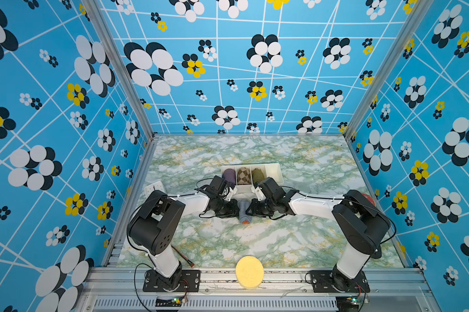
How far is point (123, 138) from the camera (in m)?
1.000
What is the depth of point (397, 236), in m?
0.886
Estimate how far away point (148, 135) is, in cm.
122.9
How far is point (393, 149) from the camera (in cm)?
91.6
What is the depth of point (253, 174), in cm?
99.4
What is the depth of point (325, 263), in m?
0.790
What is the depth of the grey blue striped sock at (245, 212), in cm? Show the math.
Opposite edges: (245, 200), (245, 224)
Actual size ≈ 10.1 cm
Apparent size = 224 - 200 = 24 px
Focal length ≈ 210 px
Depth = focal length × actual size / apparent size = 210 × 10.1 / 24 = 88.4 cm
